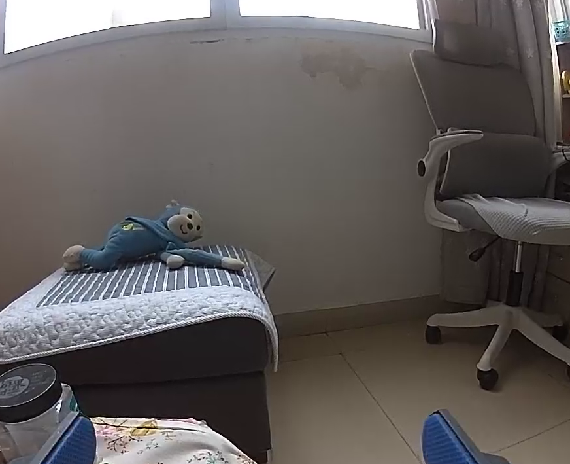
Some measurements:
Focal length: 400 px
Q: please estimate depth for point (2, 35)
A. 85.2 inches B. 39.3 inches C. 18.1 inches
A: B
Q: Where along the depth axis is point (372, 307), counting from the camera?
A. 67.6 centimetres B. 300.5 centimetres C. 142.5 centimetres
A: C
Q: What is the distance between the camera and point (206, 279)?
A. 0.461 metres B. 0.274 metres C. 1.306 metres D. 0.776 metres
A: D
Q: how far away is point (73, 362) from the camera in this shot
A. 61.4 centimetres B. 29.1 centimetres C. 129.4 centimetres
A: A
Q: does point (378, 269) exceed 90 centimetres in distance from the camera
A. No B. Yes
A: B
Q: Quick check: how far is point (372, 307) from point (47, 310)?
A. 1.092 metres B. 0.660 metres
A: A
